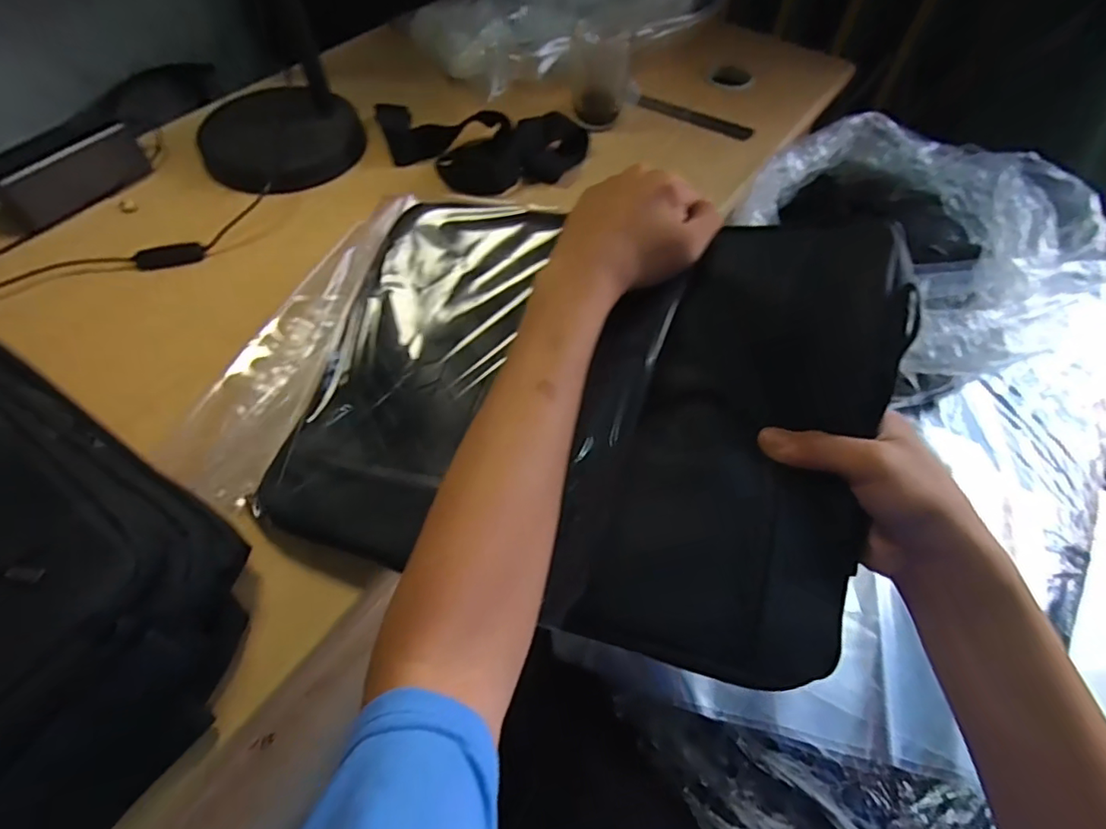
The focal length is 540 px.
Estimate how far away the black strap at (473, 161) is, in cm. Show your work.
Endpoints: (387, 145), (587, 153)
Physical size ≈ 21.0 cm
Size in pixels = √((587 − 387)² + (153 − 145)²) = 200 px
Distance = focal length × physical size ÷ size in pixels = 540 × 21.0 ÷ 200 = 56.7 cm
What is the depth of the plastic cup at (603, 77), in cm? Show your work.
Endpoints: (592, 28), (589, 128)
Physical size ≈ 11.3 cm
Size in pixels = √((592 − 589)² + (128 − 28)²) = 100 px
Distance = focal length × physical size ÷ size in pixels = 540 × 11.3 ÷ 100 = 61.0 cm
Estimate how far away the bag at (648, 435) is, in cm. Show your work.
Endpoints: (254, 505), (859, 505)
Physical size ≈ 38.3 cm
Size in pixels = 859 − 254 = 605 px
Distance = focal length × physical size ÷ size in pixels = 540 × 38.3 ÷ 605 = 34.2 cm
